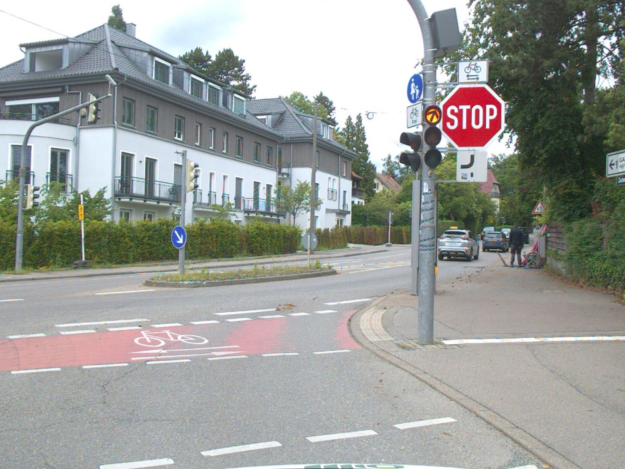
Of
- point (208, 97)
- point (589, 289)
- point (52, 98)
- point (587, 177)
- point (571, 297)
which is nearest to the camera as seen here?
point (571, 297)

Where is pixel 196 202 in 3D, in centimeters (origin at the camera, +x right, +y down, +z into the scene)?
(-795, -208, 4329)

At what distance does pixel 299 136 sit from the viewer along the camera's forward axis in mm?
58794

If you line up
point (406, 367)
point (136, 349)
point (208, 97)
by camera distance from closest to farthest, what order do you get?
point (406, 367) → point (136, 349) → point (208, 97)

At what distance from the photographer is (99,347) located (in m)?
8.34

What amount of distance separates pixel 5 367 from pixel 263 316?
5109 mm

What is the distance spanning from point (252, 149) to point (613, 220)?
3701 centimetres

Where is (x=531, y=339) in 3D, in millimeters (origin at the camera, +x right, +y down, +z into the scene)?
(3180, 1448, 9143)

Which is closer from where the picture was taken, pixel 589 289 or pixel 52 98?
pixel 589 289

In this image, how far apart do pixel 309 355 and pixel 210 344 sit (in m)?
1.49

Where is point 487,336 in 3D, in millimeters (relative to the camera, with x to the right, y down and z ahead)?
(2594, 1440, 9301)

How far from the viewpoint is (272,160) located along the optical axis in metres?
53.4

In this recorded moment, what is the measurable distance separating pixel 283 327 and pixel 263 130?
135 feet

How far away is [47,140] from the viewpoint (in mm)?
34990

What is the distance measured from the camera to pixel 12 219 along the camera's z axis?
30.5m

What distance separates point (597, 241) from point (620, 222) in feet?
5.34

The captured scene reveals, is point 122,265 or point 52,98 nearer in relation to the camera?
point 122,265

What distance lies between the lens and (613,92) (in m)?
14.1

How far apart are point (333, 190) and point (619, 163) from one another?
51.6m

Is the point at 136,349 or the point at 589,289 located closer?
the point at 136,349

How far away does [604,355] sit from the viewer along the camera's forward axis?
7985 millimetres

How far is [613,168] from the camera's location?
14050 millimetres

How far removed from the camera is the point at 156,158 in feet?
127
